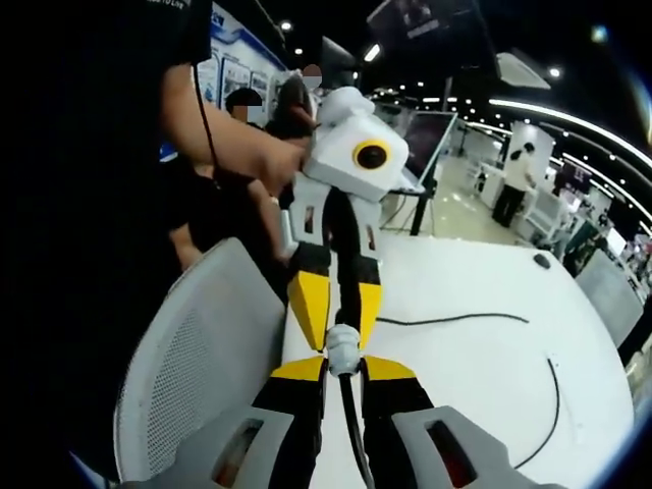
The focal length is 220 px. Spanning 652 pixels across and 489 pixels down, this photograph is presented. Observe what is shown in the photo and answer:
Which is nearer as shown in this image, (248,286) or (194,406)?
(194,406)

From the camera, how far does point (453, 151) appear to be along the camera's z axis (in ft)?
14.972

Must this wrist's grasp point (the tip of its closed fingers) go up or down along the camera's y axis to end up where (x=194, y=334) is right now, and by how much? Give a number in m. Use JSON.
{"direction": "down", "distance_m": 0.034}

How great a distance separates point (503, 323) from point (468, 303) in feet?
0.358

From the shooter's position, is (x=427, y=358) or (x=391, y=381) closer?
(x=391, y=381)

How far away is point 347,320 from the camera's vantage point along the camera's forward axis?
14.8 centimetres

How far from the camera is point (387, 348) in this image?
0.325 meters

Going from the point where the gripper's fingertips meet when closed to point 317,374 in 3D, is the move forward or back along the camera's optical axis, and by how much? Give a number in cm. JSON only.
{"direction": "back", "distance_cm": 4.2}

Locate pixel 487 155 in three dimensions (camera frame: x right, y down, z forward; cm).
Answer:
(374.5, -243.1, 395.7)

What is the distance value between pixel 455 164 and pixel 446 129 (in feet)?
19.890

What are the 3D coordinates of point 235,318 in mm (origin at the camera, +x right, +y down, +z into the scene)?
(-140, 91, 269)

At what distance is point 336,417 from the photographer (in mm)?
228

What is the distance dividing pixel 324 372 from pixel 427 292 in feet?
1.330

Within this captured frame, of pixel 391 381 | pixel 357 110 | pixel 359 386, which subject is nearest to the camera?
pixel 391 381

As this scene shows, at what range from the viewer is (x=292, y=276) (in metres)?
0.137

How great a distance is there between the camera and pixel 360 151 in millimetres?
126

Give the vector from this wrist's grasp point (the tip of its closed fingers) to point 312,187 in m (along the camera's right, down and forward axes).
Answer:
(-0.022, -0.111, 0.032)

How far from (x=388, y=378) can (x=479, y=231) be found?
3083 millimetres

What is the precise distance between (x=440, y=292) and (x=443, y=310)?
51 millimetres

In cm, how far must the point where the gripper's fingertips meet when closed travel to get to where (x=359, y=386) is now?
19.4

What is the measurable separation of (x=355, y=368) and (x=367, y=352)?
23.4 centimetres

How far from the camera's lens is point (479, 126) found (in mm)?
4055

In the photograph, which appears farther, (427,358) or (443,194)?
(443,194)

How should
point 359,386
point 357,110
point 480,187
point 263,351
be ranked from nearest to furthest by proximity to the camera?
1. point 357,110
2. point 359,386
3. point 263,351
4. point 480,187

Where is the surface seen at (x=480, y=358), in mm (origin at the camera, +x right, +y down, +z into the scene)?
(268, 195, 301)

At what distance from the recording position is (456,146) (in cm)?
448.5

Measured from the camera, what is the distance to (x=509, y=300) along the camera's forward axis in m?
0.424
